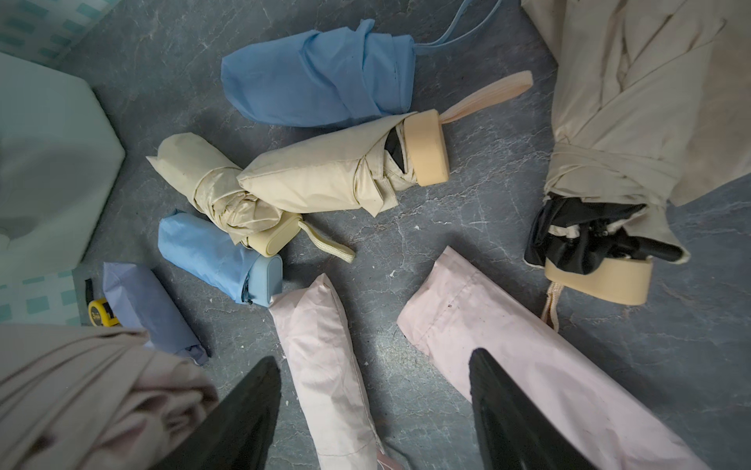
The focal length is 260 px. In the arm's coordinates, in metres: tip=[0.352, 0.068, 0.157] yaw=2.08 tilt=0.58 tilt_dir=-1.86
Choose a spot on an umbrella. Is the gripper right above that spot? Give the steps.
Umbrella: pixel (632, 53)
Where the gripper would land: (435, 287)
Gap right in the picture ≈ 0.100 m
Gap up in the picture ≈ 0.131 m
Picture right, in the arm's axes = (cos(yaw), sin(yaw)) = (cos(2.08), sin(2.08)) = (-0.487, 0.873)
Picture up, in the arm's axes = (-sin(yaw), cos(yaw)) = (-0.873, -0.487)
Move = gap right · picture right + gap up · picture up = 0.100 · (-0.487, 0.873) + 0.131 · (-0.873, -0.487) = (-0.163, 0.024) m
Target = tip + move = (0.352, 0.068) + (-0.163, 0.024) = (0.189, 0.092) m
Length of the move = √((-0.163)² + 0.024²) = 0.165 m
Lined up (within 0.02 m)? 0.165 ≥ 0.02, so no
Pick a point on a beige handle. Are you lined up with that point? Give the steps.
Beige handle: pixel (512, 85)
Where the gripper would land: (435, 287)
Gap right in the picture ≈ 0.048 m
Gap up in the picture ≈ 0.127 m
Picture right, in the arm's axes = (cos(yaw), sin(yaw)) = (cos(2.08), sin(2.08)) = (-0.487, 0.873)
Picture up, in the arm's axes = (-sin(yaw), cos(yaw)) = (-0.873, -0.487)
Move = gap right · picture right + gap up · picture up = 0.048 · (-0.487, 0.873) + 0.127 · (-0.873, -0.487) = (-0.134, -0.020) m
Target = tip + move = (0.352, 0.068) + (-0.134, -0.020) = (0.218, 0.048) m
Length of the move = √((-0.134)² + (-0.020)²) = 0.135 m
Lined up (within 0.02 m)? 0.135 ≥ 0.02, so no
